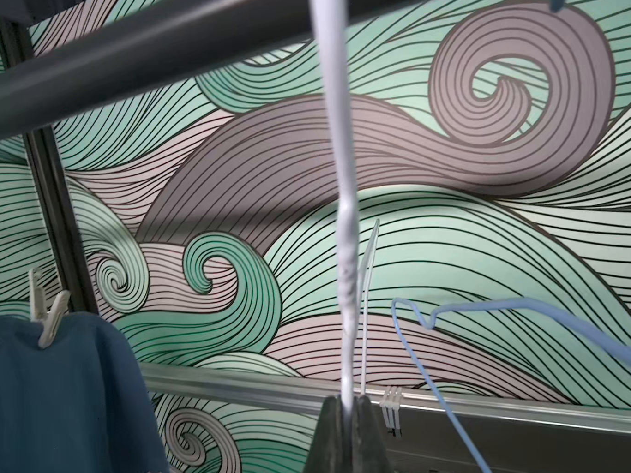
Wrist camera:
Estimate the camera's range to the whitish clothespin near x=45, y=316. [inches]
14.6

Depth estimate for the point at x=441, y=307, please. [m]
0.352

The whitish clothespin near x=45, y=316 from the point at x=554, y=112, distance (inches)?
22.1

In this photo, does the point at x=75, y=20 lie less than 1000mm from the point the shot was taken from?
Yep.

